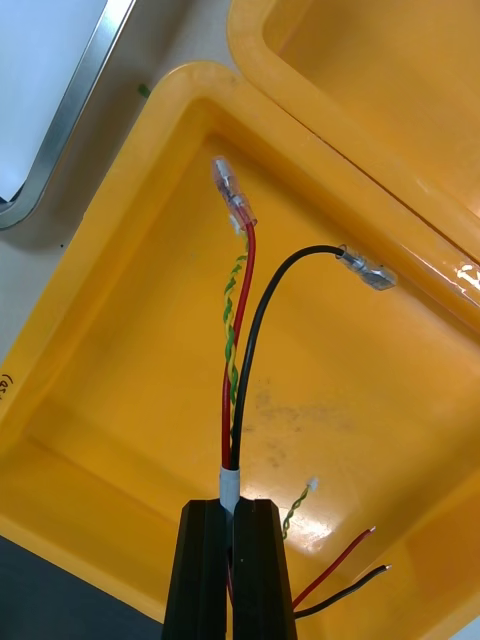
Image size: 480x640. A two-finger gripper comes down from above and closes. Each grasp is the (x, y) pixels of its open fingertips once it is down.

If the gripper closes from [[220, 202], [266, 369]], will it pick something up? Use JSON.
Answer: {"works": false, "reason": "blocked"}

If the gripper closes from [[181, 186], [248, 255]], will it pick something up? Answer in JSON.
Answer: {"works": false, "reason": "finger_hits_object"}

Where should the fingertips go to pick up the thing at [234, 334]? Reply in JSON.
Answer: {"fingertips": [[209, 287], [280, 355]]}

